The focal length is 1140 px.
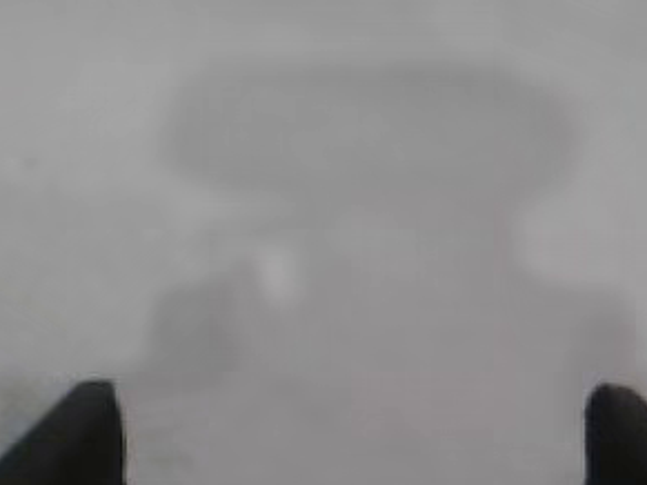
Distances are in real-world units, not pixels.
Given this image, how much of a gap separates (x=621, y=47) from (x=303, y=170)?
0.259 ft

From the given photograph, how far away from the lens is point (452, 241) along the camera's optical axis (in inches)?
10.23

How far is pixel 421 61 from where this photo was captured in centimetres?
26.2

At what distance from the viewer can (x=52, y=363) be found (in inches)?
10.30

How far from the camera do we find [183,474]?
26.0 centimetres

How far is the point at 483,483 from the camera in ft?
0.845

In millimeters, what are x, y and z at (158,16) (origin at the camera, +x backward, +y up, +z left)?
(-264, 53, 38)

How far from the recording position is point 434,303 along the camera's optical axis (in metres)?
0.259

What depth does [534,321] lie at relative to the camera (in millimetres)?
259

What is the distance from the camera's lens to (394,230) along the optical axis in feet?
0.855

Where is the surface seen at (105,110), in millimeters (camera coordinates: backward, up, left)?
(-264, 31, 50)

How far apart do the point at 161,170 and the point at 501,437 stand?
0.321 ft

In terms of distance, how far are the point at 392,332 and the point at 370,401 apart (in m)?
0.016

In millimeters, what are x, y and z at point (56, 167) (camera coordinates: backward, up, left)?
(-264, 17, 61)

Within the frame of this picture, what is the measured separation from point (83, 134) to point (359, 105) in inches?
2.52

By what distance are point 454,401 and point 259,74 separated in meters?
0.087

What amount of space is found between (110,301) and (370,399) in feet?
0.206

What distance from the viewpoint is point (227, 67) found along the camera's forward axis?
263 mm
